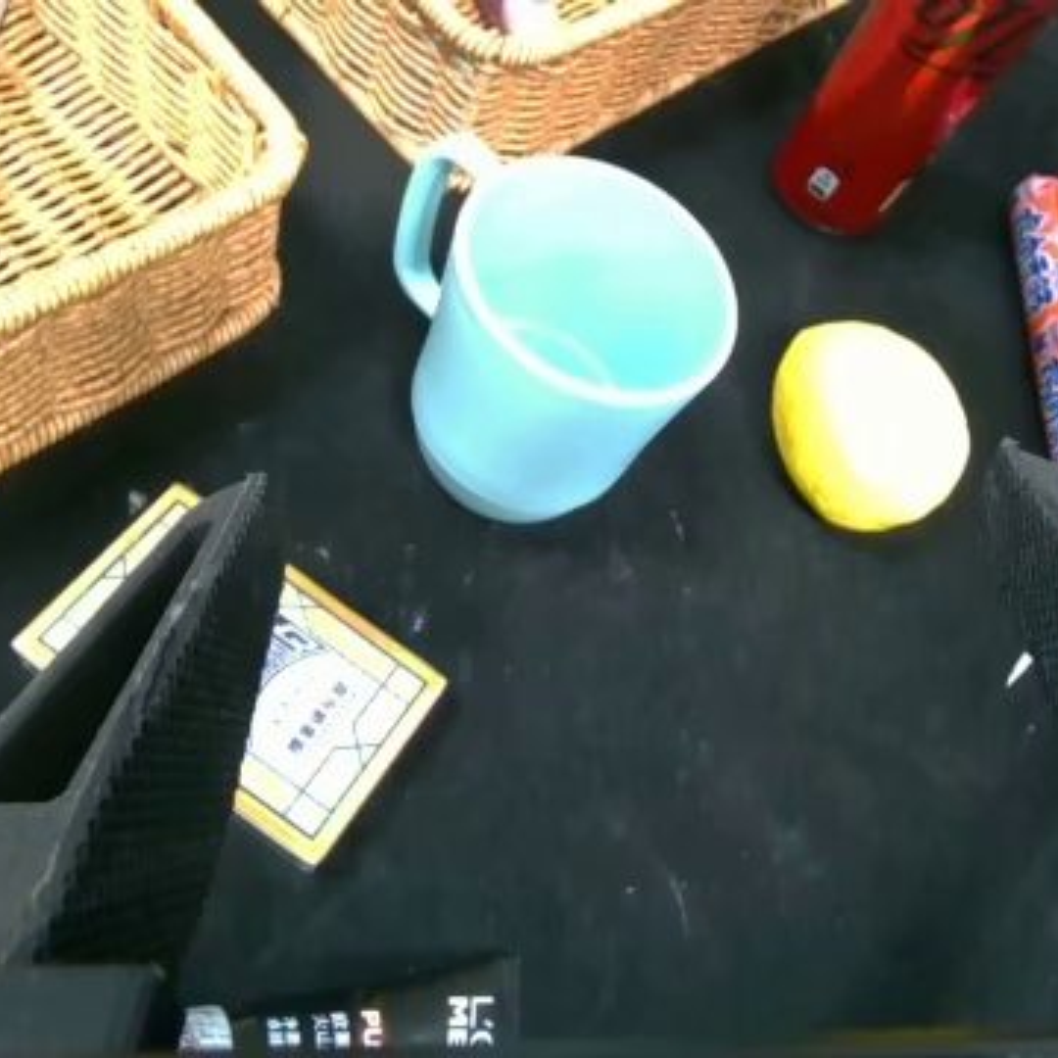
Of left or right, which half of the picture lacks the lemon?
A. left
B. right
A
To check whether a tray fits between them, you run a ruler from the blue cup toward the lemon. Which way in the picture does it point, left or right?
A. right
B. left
A
